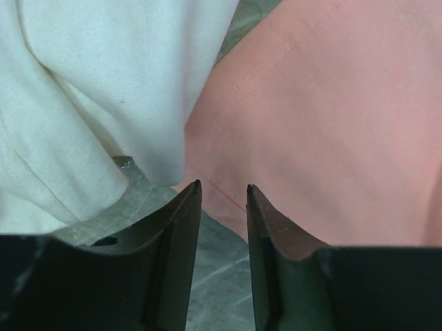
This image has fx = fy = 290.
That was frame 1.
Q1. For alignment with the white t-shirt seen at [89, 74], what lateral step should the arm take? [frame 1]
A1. Left: 36 mm

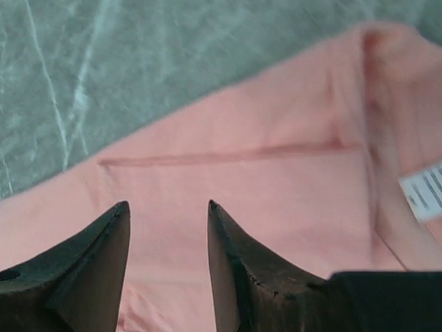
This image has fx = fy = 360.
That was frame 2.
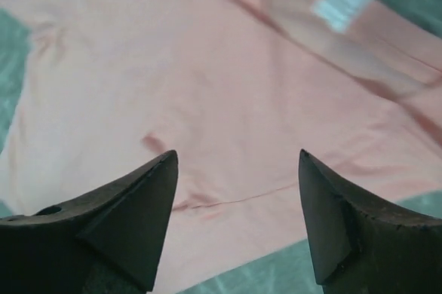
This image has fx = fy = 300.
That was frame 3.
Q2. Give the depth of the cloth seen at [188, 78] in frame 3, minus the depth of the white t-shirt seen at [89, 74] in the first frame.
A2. 190 mm

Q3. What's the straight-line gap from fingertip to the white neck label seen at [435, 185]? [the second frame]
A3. 150 mm

